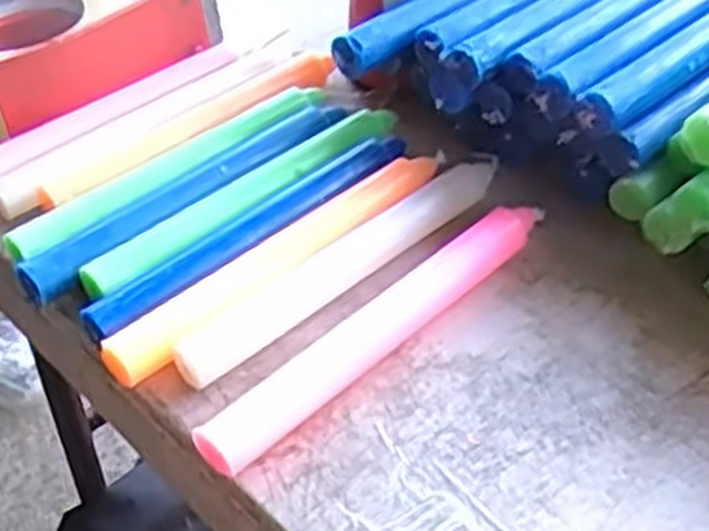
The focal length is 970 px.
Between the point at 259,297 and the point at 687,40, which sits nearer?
the point at 259,297

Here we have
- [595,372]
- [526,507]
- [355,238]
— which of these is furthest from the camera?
[355,238]

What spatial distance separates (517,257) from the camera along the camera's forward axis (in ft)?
1.565

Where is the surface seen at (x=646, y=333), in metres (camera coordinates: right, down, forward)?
(0.131, 0.031, 0.440)

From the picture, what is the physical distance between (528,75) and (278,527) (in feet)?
0.801

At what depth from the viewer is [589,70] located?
0.465 metres

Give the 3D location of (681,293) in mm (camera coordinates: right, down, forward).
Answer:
(152, 13, 457)

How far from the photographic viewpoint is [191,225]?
0.471 meters

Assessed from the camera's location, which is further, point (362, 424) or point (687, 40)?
point (687, 40)

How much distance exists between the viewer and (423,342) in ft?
1.428

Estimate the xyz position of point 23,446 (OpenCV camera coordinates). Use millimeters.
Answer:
(-439, 240, 1271)

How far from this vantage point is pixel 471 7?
20.21 inches

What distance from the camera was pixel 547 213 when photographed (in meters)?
0.497

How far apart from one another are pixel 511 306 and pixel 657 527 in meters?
0.126

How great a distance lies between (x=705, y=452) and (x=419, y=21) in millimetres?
256

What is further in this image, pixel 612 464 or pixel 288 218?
pixel 288 218

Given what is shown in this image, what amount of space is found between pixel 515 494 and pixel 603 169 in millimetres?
192

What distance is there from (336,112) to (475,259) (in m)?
0.144

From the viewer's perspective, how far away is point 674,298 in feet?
1.492

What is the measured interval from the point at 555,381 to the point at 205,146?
0.221m

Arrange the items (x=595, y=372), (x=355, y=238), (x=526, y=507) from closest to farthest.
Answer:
(x=526, y=507)
(x=595, y=372)
(x=355, y=238)

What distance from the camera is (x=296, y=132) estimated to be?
0.527m

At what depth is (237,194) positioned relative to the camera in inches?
19.20
